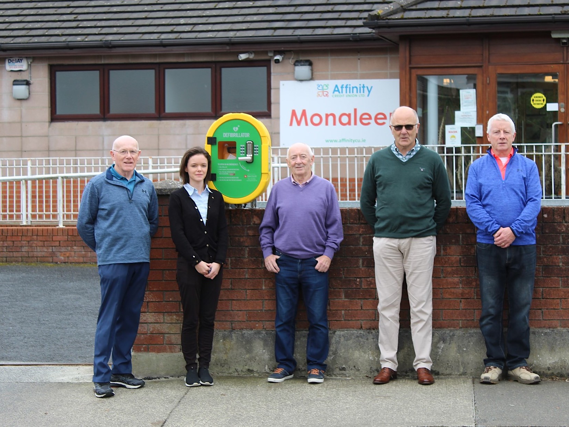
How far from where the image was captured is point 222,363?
6090mm

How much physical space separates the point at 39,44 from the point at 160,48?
7.26 feet

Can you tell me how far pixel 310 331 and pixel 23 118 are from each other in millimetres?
10649

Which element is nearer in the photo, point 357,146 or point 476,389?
point 476,389

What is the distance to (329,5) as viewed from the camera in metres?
14.4

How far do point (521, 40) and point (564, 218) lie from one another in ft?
22.8

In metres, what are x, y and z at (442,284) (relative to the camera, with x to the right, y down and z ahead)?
(1.17, 0.53, 5.91)

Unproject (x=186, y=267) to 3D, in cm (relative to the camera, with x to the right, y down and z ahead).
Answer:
(-69, 38, 569)

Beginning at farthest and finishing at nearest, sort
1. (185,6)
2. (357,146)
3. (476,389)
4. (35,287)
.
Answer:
1. (185,6)
2. (357,146)
3. (35,287)
4. (476,389)

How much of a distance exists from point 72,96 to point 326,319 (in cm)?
1035

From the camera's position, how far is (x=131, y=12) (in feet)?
49.4

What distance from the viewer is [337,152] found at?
44.0 ft

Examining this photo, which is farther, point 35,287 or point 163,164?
point 163,164

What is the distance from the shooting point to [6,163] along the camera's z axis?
14524mm

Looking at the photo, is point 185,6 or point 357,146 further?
point 185,6

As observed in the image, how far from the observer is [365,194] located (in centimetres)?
579

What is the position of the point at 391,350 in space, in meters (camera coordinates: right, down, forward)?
(0.78, 1.00, 5.77)

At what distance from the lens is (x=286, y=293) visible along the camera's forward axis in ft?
19.2

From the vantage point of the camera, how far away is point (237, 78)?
47.4ft

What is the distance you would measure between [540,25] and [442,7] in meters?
1.46

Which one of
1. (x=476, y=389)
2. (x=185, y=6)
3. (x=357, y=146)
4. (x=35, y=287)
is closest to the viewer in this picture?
(x=476, y=389)

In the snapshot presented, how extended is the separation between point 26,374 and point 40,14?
35.6ft

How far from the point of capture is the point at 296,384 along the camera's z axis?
19.0 feet
